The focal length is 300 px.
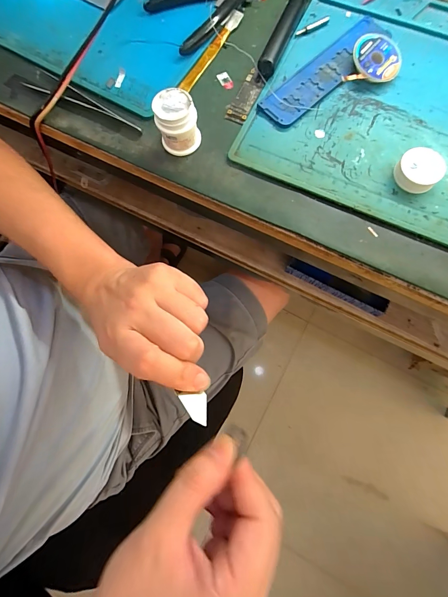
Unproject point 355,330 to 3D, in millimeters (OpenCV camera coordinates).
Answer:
(412, 98, 917)

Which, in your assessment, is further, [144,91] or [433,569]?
[433,569]

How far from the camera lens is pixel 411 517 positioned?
0.836 meters

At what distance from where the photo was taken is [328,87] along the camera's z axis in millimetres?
255

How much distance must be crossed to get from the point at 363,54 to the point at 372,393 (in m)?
0.877

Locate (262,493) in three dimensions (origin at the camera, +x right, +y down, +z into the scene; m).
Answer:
(0.022, 0.108, 0.172)

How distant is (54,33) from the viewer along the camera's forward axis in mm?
294

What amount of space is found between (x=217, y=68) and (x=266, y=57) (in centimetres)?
5.1

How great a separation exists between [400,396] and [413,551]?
1.284 feet

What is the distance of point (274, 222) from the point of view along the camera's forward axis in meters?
0.242

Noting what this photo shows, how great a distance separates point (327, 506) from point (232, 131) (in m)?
1.003

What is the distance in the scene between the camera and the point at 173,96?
0.741 feet

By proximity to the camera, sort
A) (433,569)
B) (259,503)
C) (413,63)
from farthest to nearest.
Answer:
1. (433,569)
2. (413,63)
3. (259,503)

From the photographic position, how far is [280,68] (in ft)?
0.858

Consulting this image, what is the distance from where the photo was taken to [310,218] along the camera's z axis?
239 mm

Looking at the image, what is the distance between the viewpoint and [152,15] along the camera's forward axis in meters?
0.286

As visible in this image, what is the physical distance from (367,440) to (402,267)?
83.7 centimetres

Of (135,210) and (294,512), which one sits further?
(294,512)

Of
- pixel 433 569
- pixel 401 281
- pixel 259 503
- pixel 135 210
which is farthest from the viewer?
pixel 433 569

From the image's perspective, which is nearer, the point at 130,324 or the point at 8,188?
the point at 130,324

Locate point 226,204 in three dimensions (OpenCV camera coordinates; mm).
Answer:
(3, -81, 248)

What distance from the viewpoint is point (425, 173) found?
0.736ft

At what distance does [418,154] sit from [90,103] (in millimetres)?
290
